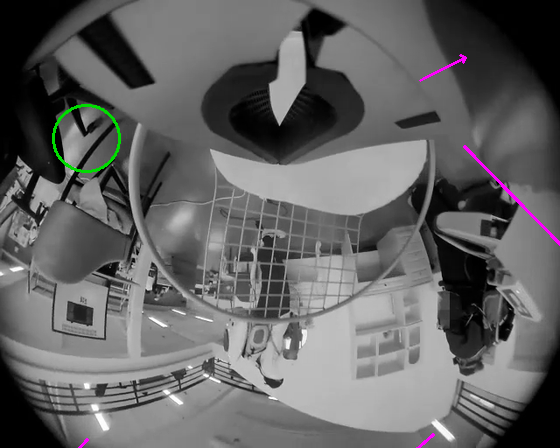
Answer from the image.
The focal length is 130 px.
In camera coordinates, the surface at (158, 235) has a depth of 1.6 m.
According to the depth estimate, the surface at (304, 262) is 2.1 m from the camera.
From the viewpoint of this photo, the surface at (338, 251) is 2.0 m away.
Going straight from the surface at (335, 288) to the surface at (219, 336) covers 4.4 m.
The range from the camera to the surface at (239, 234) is 1.6 m.
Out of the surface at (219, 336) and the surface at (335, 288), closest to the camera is the surface at (335, 288).
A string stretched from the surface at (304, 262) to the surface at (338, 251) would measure 0.6 m.
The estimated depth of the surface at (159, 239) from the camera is 1.8 m.
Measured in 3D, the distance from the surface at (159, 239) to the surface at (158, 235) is 0.2 m.
